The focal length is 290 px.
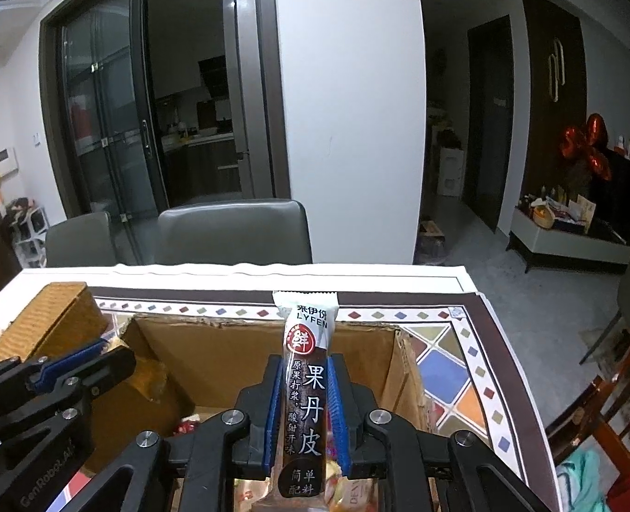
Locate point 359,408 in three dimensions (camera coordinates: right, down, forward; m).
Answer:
(0.014, 0.047, 0.080)

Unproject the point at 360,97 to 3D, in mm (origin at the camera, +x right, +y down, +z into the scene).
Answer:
(188, -651, 1037)

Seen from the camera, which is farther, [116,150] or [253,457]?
[116,150]

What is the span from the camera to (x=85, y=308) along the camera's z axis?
367 millimetres

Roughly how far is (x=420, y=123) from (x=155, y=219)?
151.9cm

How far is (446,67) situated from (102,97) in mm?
3694

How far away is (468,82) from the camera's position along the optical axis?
2.42 m

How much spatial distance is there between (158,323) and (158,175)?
1.44 metres

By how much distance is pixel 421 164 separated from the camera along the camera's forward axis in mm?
1154

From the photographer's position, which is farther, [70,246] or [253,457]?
[70,246]

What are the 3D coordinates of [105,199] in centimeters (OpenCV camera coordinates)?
(-133.0, -40.0, 145.9)

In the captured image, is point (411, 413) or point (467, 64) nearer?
point (411, 413)

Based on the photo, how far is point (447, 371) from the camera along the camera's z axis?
1.065ft

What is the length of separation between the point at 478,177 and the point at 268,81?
2556 millimetres

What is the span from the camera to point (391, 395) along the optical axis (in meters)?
0.21

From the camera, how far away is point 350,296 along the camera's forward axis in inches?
18.63

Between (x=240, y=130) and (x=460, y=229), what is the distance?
202.1cm

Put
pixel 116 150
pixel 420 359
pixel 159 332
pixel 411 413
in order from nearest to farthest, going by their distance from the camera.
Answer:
pixel 411 413
pixel 159 332
pixel 420 359
pixel 116 150

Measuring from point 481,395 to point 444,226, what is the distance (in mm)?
2414

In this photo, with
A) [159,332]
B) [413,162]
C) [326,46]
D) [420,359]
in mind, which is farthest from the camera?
[413,162]

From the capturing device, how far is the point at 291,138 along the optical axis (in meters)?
1.15

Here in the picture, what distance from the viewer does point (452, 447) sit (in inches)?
2.28

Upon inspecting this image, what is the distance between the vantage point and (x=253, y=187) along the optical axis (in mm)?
1514
